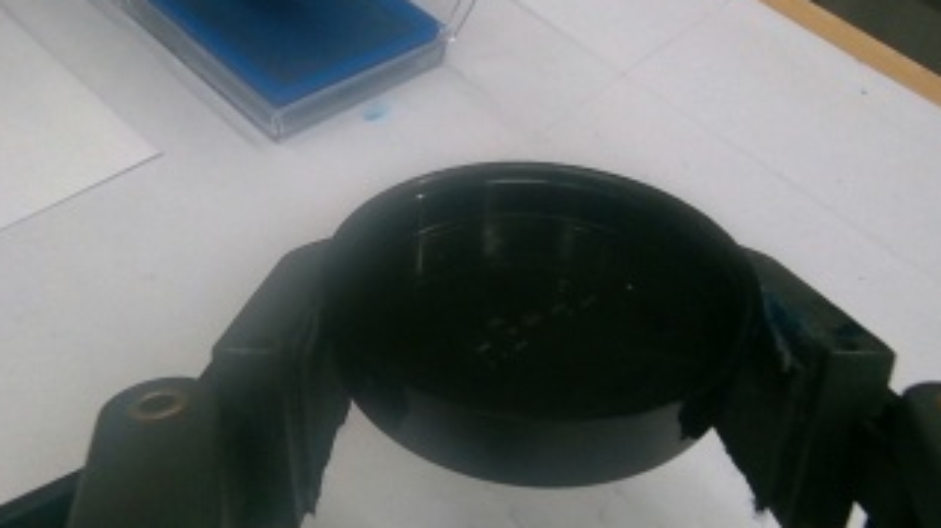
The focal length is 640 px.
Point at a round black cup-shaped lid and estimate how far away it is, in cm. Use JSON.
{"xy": [544, 299], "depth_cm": 11.4}
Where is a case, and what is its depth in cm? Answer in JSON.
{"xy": [302, 30], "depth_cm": 23.5}
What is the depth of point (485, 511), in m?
0.157
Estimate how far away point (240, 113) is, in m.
0.222
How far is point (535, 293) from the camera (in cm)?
11.6
